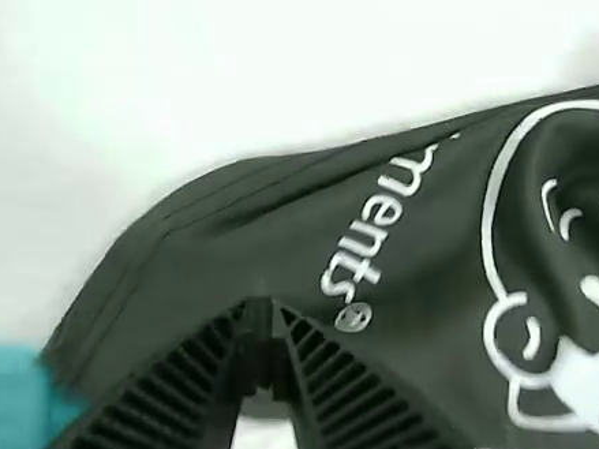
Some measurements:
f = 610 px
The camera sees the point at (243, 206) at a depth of 0.21 meters.
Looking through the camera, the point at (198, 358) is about 0.11 meters away.
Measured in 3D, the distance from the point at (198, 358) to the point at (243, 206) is 0.11 meters.
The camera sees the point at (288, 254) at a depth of 0.21 meters.
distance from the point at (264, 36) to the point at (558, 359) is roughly 0.15 meters
